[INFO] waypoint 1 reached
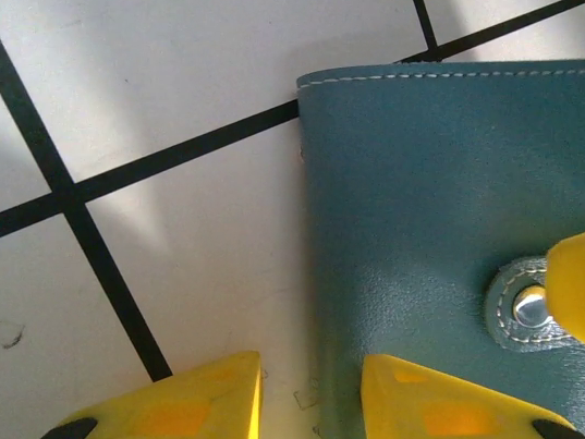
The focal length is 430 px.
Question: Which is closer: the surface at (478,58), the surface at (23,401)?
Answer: The surface at (23,401)

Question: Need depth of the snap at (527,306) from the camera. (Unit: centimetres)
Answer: Roughly 9.6 centimetres

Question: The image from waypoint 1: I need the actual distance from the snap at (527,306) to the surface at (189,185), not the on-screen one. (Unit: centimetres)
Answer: Roughly 7.9 centimetres

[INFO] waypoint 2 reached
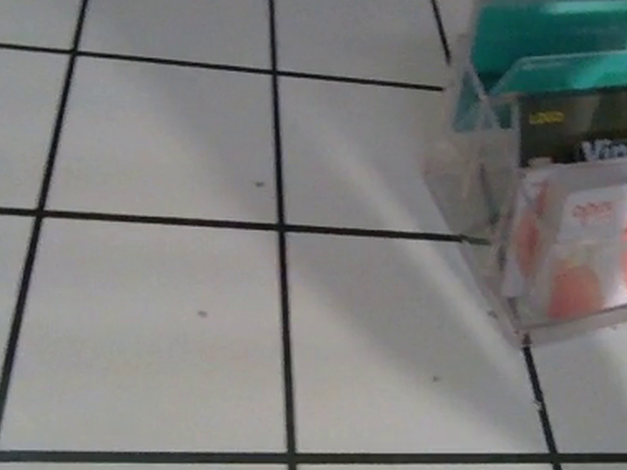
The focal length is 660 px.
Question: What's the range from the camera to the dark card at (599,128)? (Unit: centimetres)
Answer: Roughly 28.1 centimetres

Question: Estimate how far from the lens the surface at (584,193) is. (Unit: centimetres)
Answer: Roughly 25.3 centimetres

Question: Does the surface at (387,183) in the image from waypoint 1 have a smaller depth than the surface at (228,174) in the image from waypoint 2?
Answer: Yes

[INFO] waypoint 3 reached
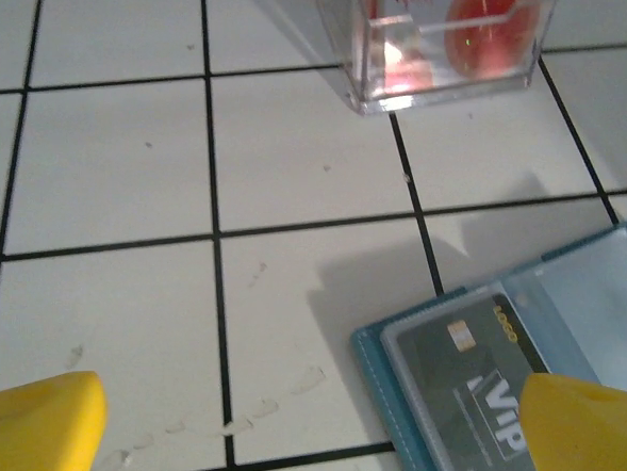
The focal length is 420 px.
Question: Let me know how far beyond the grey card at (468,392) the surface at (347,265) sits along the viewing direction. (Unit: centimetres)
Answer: Roughly 3.0 centimetres

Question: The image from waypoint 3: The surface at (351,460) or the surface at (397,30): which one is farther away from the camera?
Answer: The surface at (397,30)

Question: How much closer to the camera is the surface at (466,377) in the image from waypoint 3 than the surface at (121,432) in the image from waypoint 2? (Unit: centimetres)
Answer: 4.7 centimetres

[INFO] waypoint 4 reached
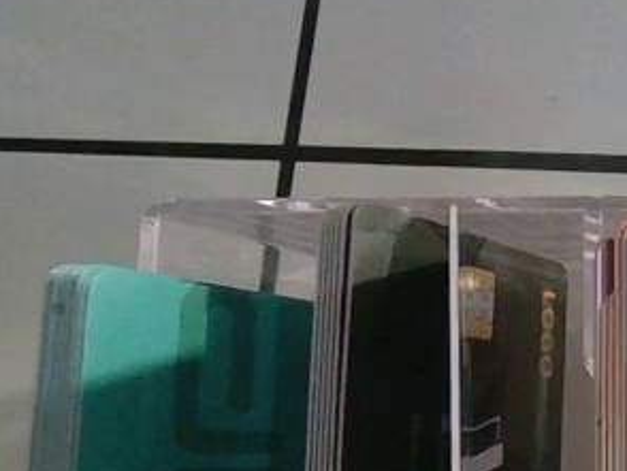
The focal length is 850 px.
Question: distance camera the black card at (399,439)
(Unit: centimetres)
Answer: Roughly 10.9 centimetres

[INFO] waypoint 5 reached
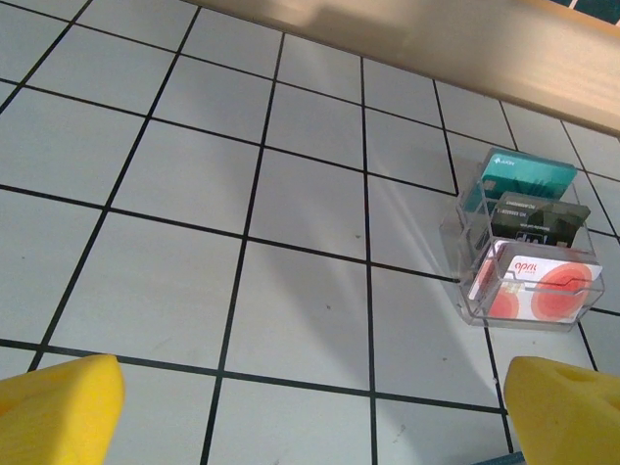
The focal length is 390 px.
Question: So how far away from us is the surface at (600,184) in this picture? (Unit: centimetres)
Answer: Roughly 47.6 centimetres

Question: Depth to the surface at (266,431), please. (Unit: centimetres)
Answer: Roughly 22.3 centimetres

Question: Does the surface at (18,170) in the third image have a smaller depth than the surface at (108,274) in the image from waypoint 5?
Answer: Yes

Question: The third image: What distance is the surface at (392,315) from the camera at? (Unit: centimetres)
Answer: Roughly 18.8 centimetres

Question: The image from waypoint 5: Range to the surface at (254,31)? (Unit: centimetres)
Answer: Roughly 44.5 centimetres

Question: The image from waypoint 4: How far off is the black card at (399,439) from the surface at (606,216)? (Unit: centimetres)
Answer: Roughly 4.2 centimetres

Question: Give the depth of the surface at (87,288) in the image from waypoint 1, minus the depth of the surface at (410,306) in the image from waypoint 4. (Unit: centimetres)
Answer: -3.3 centimetres

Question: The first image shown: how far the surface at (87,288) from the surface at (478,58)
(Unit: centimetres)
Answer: Roughly 12.2 centimetres

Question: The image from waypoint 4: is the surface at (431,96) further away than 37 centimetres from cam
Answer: No

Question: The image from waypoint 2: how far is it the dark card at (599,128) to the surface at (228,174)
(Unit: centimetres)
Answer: Roughly 16.0 centimetres

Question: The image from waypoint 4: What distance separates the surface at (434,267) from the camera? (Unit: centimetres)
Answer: Roughly 11.6 centimetres

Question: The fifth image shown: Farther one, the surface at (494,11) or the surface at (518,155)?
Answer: The surface at (494,11)

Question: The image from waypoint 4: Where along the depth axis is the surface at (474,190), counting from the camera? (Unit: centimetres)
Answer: Roughly 17.9 centimetres

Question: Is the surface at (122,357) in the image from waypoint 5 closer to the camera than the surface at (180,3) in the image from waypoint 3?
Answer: Yes

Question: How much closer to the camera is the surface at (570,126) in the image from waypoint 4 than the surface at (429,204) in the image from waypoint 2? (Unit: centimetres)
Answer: 13.3 centimetres

